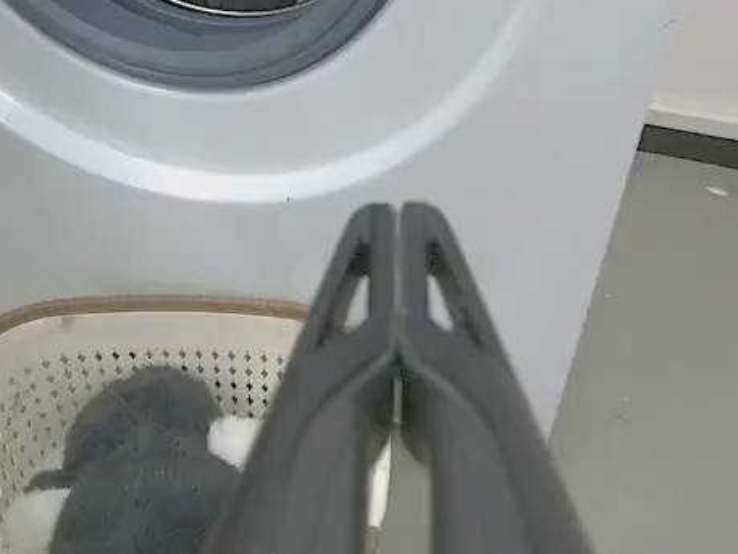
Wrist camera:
Operator: Give me the range from the camera to the surface at 96,207. Report lengths in cm. A rough figure will do.
Robot: About 59 centimeters.
Operator: Give me the range from the camera to the surface at 171,359. Report lengths in cm. A rough figure will do.
Robot: About 63 centimeters.
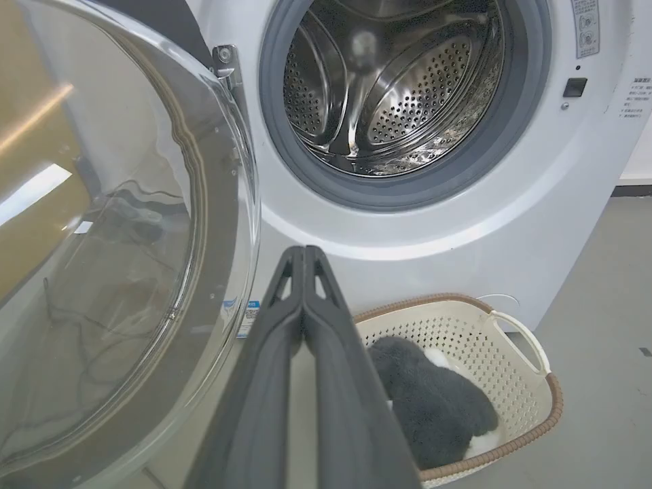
Operator: Give me the range from the camera to the surface at 559,367. Report lengths in cm. A rough figure will do.
Robot: About 63 centimeters.
Operator: Give me the range from the camera to the surface at 594,402. Report lengths in cm. A rough figure will do.
Robot: About 57 centimeters.
